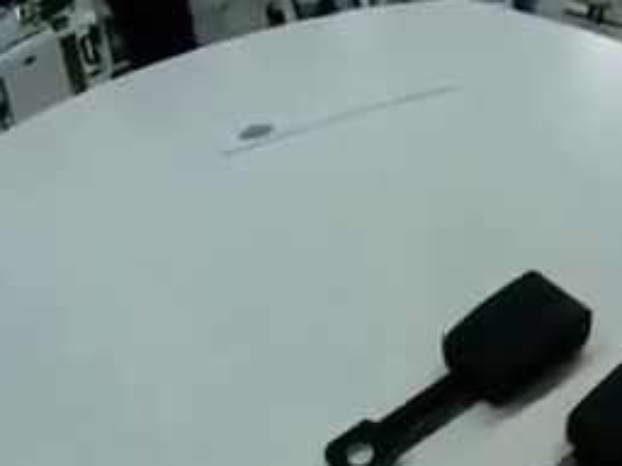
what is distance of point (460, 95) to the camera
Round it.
57 cm

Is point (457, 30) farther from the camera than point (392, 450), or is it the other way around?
point (457, 30)

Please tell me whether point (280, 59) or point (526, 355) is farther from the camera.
point (280, 59)

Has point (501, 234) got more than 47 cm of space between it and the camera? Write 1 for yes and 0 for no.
0

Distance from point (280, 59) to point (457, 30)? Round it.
31 cm

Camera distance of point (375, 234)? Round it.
37 cm

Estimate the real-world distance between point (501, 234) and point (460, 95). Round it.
27 cm

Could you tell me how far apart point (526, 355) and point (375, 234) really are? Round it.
16 cm

